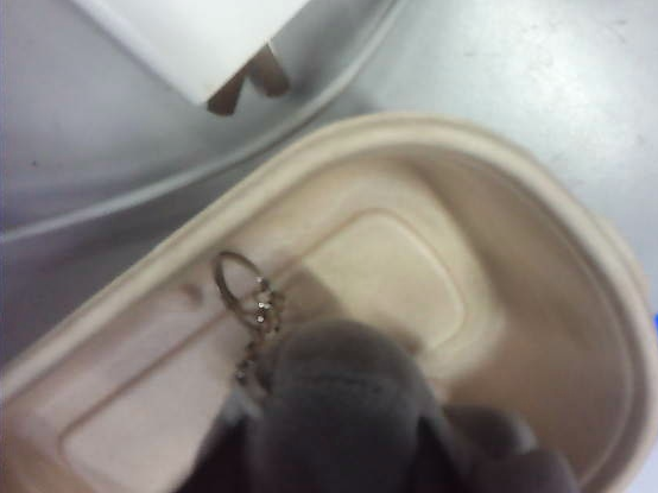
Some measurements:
> Calculate the tool-frame translation, excluding approach, that aligns the gripper with the octopus at (x=354, y=410).
Right by 0.4 cm, then up by 0.8 cm.
